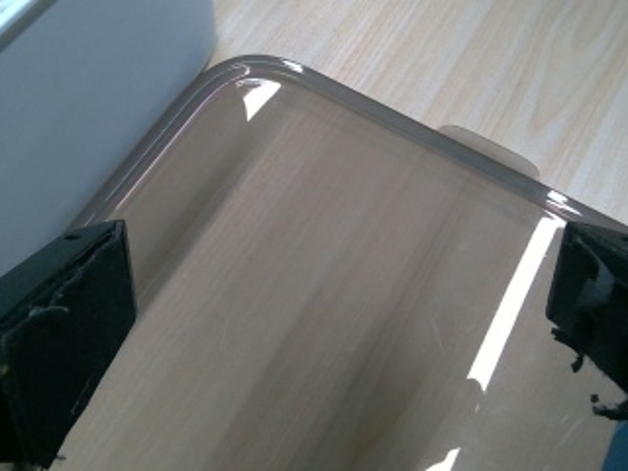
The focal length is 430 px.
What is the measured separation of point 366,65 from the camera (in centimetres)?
18.8

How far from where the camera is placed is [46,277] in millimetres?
67

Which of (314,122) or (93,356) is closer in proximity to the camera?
(93,356)

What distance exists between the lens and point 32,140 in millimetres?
122

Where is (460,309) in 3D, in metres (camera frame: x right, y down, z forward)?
(0.052, 0.026, 0.151)

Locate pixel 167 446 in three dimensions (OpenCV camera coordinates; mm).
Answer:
(-47, 68, 136)

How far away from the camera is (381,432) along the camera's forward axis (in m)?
0.137

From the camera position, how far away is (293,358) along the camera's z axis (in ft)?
0.476

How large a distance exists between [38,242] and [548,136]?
20.0 cm

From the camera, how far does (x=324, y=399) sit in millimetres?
141

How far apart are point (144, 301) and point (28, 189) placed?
0.051 m

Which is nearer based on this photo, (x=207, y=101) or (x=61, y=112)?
(x=61, y=112)

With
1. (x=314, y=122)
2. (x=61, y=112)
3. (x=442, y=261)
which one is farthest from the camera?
(x=314, y=122)

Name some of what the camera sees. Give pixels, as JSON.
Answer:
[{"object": "clear lid", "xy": [318, 295]}]

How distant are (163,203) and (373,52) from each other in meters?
0.113

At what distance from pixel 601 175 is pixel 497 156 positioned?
0.042m

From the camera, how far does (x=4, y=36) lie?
10.0 cm

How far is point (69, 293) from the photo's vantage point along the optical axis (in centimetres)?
6.8
